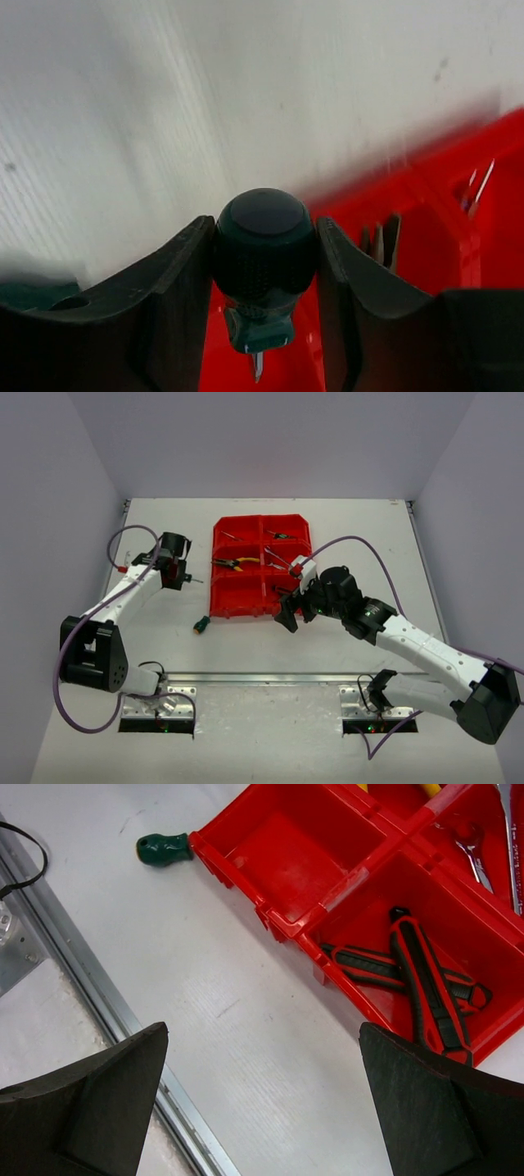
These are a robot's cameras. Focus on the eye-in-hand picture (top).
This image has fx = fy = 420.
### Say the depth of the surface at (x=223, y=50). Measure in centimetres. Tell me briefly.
The estimated depth of the surface at (x=223, y=50) from the camera is 23.2 centimetres.

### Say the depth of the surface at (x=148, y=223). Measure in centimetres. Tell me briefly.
The estimated depth of the surface at (x=148, y=223) from the camera is 25.7 centimetres.

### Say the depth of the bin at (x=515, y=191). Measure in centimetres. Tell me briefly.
The estimated depth of the bin at (x=515, y=191) from the camera is 36.1 centimetres.

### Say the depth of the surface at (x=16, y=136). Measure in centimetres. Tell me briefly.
The estimated depth of the surface at (x=16, y=136) from the camera is 20.7 centimetres.

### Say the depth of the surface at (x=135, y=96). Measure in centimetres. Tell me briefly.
The estimated depth of the surface at (x=135, y=96) from the camera is 22.3 centimetres.

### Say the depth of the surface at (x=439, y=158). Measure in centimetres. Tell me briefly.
The estimated depth of the surface at (x=439, y=158) from the camera is 30.6 centimetres.

